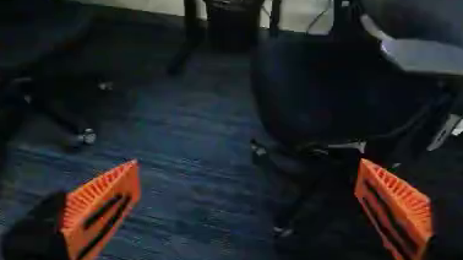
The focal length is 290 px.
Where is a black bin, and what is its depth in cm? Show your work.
Pixel: (233, 12)
Edges: (207, 14), (260, 14)
Apparent size = 260 - 207 = 53 px
Real size ~ 32.6 cm
Depth = focal length * real size / apparent size = 290 * 32.6 / 53 = 178.4 cm
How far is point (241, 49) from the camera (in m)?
1.935
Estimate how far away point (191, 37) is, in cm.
195.0
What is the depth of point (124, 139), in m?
1.331
